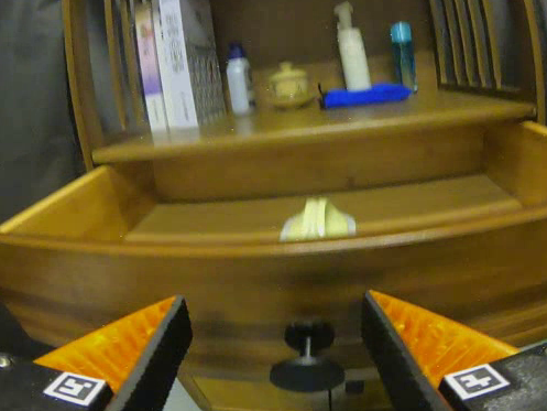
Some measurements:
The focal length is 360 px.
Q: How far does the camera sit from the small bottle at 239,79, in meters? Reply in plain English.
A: The small bottle at 239,79 has a depth from the camera of 0.541 meters.
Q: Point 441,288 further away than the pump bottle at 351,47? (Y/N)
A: N.
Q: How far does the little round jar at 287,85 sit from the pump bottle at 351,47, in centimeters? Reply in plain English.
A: The distance from the pump bottle at 351,47 to the little round jar at 287,85 is 13.9 centimeters.
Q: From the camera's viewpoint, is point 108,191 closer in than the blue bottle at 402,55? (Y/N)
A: Y.
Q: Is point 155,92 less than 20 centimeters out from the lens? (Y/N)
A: N.
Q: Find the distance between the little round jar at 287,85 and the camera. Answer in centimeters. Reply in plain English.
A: From where the picture was taken, the little round jar at 287,85 is about 54.9 centimeters away.
